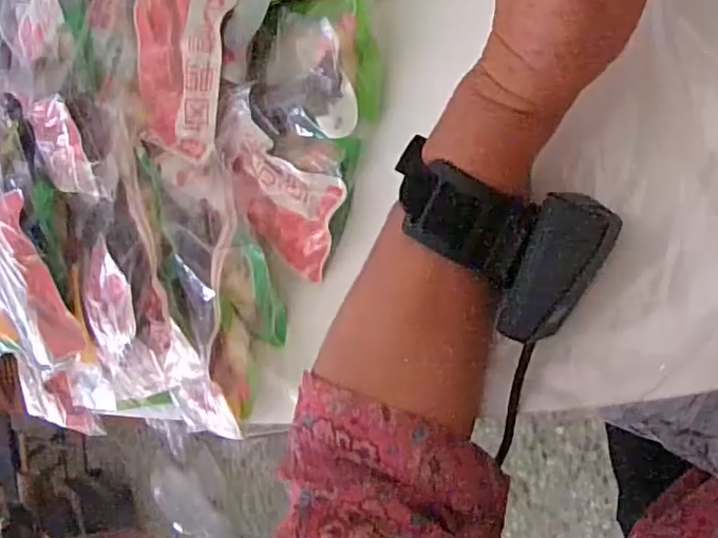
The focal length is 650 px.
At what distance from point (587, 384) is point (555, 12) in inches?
6.58

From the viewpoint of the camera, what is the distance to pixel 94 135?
441 millimetres

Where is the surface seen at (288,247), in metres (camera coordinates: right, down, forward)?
(-0.046, -0.013, 0.418)

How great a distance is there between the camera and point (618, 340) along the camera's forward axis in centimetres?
27.5

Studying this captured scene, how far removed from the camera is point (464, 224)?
0.276 meters

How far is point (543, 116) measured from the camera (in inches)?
10.05

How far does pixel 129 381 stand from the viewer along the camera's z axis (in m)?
0.507

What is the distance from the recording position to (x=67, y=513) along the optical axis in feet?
7.220

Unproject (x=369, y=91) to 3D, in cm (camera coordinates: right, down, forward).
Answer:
(0.4, -10.4, 37.8)

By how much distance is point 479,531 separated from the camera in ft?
0.962

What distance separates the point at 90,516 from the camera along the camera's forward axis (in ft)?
7.218

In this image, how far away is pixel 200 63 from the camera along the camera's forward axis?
0.407 meters

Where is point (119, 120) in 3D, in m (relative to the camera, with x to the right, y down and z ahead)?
(-0.179, -0.097, 0.441)
